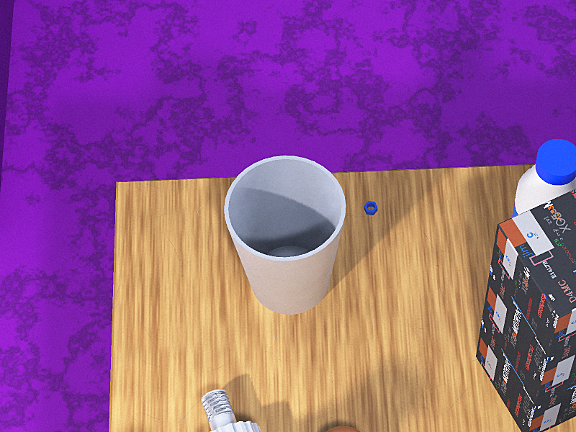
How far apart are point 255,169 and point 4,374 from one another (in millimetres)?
1140

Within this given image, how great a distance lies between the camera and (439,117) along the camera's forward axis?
238.8 cm

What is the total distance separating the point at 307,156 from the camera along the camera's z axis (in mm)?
2362

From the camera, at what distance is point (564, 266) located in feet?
3.279

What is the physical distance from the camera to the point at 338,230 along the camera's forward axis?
1123 mm

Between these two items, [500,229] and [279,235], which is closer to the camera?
[500,229]

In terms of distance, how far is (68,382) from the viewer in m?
2.193

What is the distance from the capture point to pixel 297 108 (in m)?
2.406

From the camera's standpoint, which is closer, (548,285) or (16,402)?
(548,285)

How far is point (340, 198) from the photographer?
113.6cm

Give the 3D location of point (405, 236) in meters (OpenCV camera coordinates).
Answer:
(0.092, 0.016, 1.246)

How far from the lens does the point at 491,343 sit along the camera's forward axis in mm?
1139

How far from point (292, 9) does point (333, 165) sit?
296 millimetres

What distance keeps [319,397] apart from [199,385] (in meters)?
0.091

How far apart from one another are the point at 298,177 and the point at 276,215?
50 millimetres

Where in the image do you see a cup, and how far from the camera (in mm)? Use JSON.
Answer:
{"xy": [286, 225], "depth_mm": 1220}

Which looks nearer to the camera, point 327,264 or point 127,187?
point 327,264

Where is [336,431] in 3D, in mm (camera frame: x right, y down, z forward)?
(35, 154, 1129)
